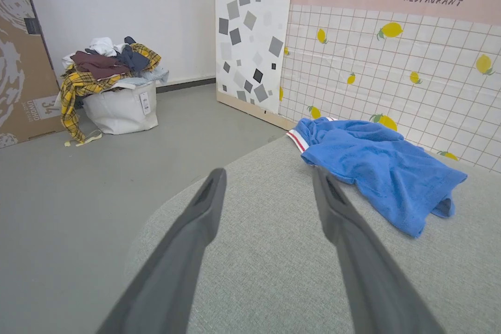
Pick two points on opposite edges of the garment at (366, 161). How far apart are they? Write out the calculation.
True size ≈ 28.4 cm
Opposite edges: (300, 120), (452, 214)
Size in the image = √((452 - 300)² + (214 - 120)²) = 179 px
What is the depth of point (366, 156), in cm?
32.7
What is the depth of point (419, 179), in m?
0.30
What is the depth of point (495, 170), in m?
0.76
